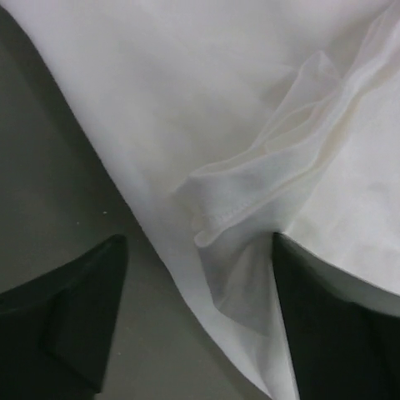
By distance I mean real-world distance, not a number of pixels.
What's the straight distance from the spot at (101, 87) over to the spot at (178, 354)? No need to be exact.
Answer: approximately 148 mm
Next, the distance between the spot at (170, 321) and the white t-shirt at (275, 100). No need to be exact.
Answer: approximately 130 mm
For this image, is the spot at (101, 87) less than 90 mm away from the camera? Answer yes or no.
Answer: no
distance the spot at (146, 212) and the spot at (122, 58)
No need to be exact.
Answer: approximately 73 mm
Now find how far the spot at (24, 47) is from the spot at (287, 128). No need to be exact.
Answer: approximately 125 mm
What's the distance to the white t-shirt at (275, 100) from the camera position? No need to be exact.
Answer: approximately 161 mm
